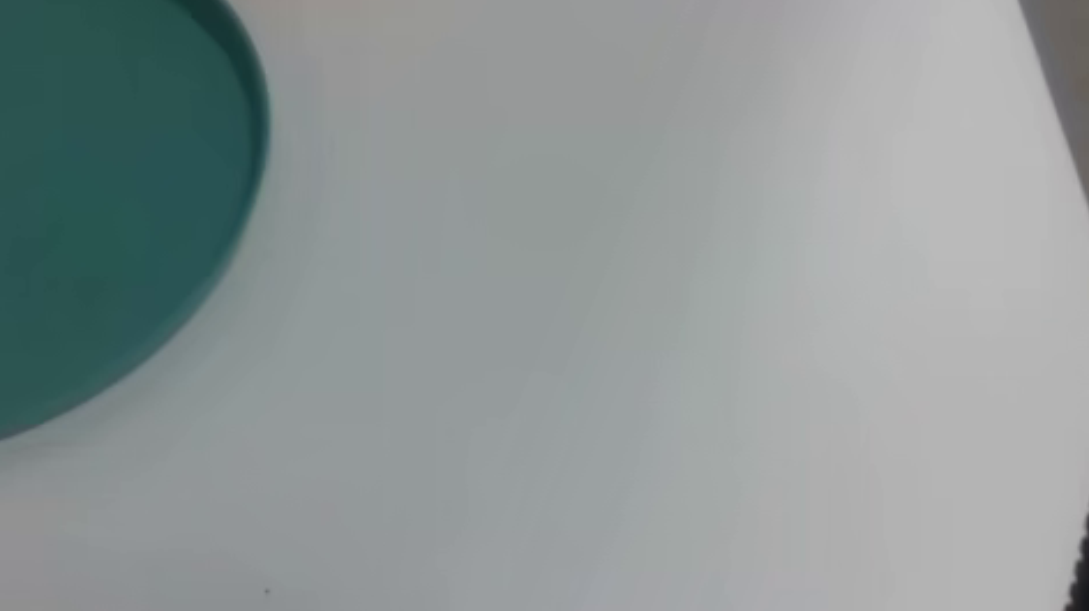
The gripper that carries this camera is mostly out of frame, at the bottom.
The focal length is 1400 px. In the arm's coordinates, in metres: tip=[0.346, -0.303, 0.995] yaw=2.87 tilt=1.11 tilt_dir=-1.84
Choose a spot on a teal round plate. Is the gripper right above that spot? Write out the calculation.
Teal round plate: at (8, 102)
Spot straight below the gripper: below the picture
Offset right in the picture ≈ -0.158 m
Offset up in the picture ≈ 0.309 m
Picture right, in the arm's axes = (cos(yaw), sin(yaw)) = (cos(2.87), sin(2.87)) = (-0.963, 0.268)
Picture up, in the arm's axes = (-sin(yaw), cos(yaw)) = (-0.268, -0.963)
Move = offset right · picture right + offset up · picture up = -0.158 · (-0.963, 0.268) + 0.309 · (-0.268, -0.963) = (0.069, -0.340) m
New position = tip + move = (0.346, -0.303) + (0.069, -0.340) = (0.415, -0.643) m
Length of the move = √(0.069² + (-0.340)²) = 0.347 m
Lined up (within 0.02 m)? 0.347 ≥ 0.02, so no
